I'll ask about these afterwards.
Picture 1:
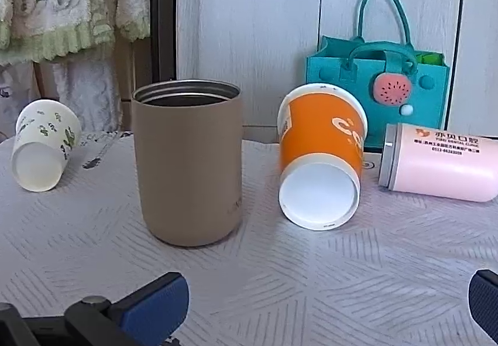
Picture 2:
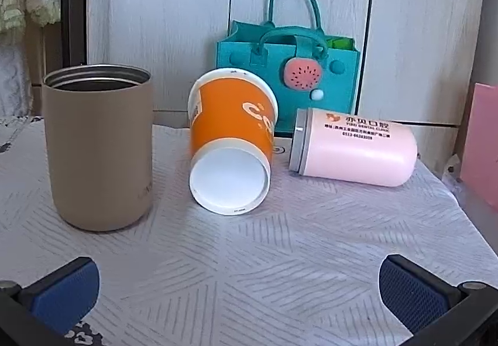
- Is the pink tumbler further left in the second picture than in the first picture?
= yes
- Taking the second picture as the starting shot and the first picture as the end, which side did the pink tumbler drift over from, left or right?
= left
